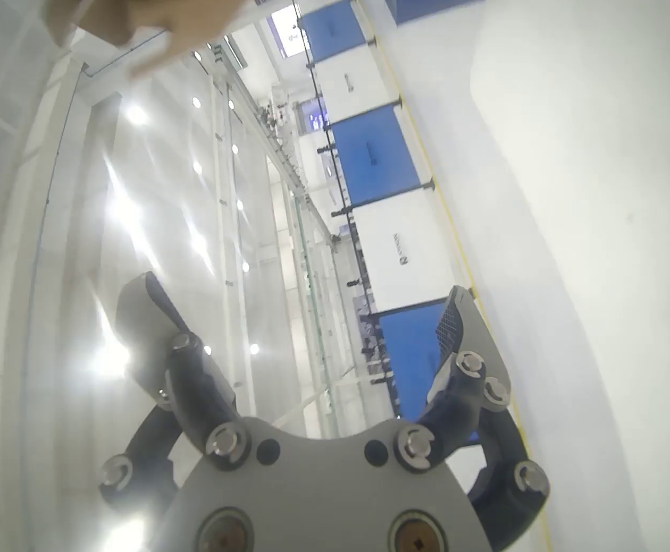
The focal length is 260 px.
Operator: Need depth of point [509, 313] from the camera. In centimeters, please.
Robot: Depth: 222.9 centimeters.
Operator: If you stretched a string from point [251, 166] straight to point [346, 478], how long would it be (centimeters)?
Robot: The distance is about 744.8 centimeters.
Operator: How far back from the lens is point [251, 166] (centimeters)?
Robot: Looks like 653.4 centimeters.
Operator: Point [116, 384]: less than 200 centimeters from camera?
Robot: Nope.
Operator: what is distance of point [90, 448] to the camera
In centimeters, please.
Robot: 291.0 centimeters or so.
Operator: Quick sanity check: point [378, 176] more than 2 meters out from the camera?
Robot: Yep.
